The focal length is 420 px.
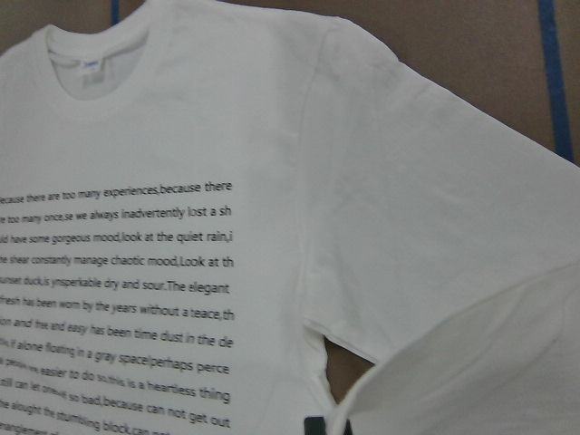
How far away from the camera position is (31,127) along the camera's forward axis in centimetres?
40.2

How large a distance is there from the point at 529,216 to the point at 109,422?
0.34m

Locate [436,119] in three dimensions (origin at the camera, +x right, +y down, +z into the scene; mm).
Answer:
(101, -68, 292)

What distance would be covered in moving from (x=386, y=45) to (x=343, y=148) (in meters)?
0.08

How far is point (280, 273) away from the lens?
300 mm

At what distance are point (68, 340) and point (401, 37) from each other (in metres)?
0.36

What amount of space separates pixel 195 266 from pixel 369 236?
133 mm

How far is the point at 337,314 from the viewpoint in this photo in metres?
0.28

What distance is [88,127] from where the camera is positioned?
14.72 inches

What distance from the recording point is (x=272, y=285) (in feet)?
0.98

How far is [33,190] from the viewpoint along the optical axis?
387 mm

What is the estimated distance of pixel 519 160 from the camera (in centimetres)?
27.2

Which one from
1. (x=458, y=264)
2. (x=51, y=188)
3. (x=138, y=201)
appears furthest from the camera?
(x=51, y=188)

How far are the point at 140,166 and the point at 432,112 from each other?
9.21 inches

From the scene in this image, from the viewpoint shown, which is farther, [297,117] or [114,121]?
[114,121]

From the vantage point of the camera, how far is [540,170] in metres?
0.27

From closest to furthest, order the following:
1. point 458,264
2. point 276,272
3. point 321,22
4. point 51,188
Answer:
point 458,264 → point 276,272 → point 321,22 → point 51,188

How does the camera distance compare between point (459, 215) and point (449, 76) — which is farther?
point (449, 76)

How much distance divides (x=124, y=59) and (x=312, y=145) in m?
0.20

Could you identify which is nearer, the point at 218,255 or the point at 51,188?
the point at 218,255

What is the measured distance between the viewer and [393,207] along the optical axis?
295 millimetres

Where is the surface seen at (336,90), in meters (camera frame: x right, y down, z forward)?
(0.034, -0.095, 0.317)

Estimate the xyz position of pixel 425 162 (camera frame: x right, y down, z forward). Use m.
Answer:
(0.093, -0.037, 0.291)
